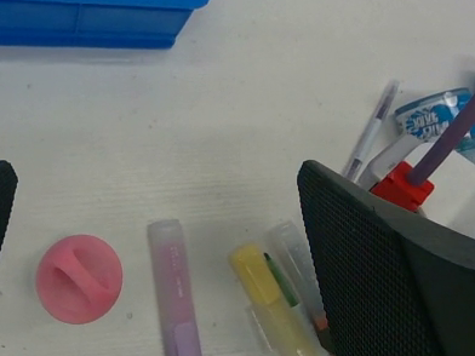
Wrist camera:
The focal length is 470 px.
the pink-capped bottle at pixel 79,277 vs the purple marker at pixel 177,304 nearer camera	the pink-capped bottle
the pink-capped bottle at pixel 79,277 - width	41 millimeters
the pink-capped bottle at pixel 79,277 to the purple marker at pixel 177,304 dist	144 millimeters
